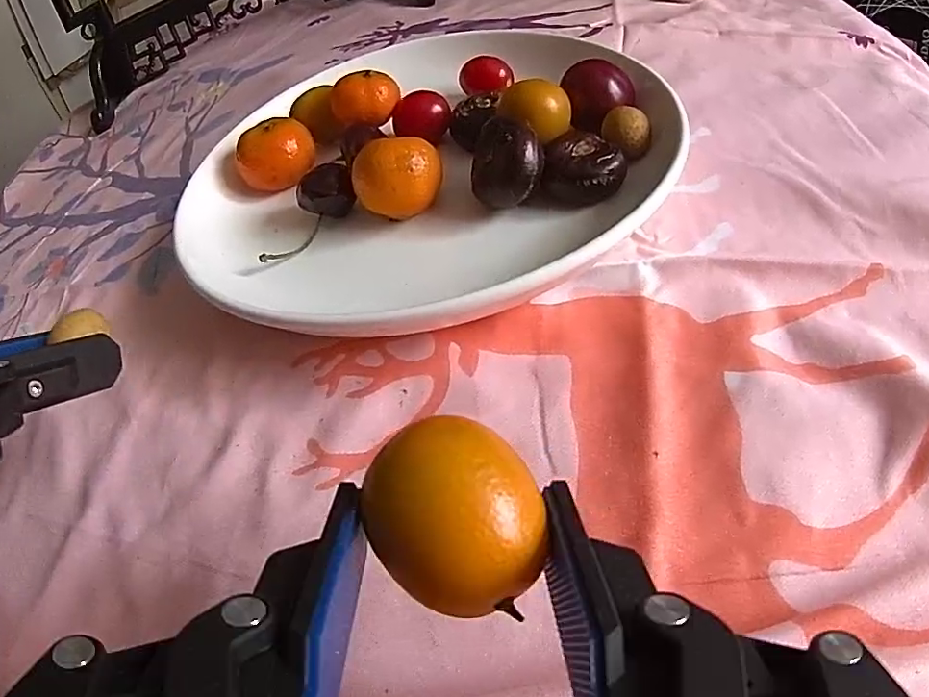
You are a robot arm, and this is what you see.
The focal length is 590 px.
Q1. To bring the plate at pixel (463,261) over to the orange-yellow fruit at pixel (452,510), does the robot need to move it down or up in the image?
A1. down

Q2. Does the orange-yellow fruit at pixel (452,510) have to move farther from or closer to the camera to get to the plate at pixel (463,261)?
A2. farther

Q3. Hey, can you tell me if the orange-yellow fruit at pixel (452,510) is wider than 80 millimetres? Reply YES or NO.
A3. NO

